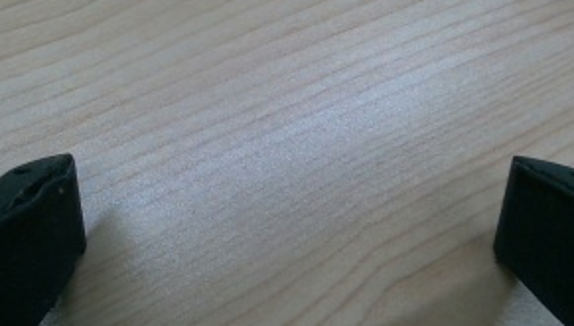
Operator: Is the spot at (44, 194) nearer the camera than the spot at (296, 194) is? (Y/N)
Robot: Y
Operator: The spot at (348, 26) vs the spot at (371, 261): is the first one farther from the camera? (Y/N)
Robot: Y
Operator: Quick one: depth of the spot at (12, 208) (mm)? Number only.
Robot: 63
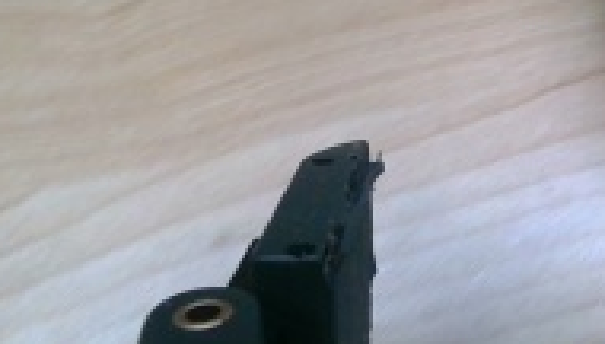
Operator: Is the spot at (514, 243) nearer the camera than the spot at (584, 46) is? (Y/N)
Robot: Y
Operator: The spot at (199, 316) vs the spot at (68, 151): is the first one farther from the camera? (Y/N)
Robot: N
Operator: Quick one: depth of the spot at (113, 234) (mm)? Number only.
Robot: 145
